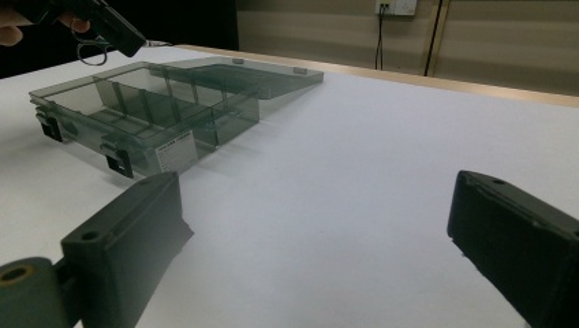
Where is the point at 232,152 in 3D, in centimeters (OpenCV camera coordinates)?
(-5.0, -1.0, 26.5)

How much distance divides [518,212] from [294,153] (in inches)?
7.80

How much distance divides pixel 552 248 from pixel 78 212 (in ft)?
0.82

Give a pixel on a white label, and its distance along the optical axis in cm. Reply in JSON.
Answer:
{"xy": [174, 151], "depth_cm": 22.7}

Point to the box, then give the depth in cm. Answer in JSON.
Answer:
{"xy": [150, 114], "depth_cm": 30.6}

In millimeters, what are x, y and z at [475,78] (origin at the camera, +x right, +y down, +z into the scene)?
(858, -390, 1353)

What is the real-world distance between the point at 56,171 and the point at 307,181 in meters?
0.21

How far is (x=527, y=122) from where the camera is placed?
0.28m

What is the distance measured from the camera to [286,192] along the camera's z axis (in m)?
0.22

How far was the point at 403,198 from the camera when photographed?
204mm

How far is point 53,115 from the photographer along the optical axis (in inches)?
10.82

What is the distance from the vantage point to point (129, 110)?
0.33 meters

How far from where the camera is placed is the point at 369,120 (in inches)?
11.91

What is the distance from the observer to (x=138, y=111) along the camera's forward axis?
317 mm

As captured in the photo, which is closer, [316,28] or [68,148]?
[68,148]

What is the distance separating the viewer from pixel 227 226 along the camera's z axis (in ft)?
0.63

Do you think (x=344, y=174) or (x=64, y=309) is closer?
(x=64, y=309)

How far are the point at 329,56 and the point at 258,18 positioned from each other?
1.495 ft

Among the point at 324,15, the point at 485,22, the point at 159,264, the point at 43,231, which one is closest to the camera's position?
the point at 159,264
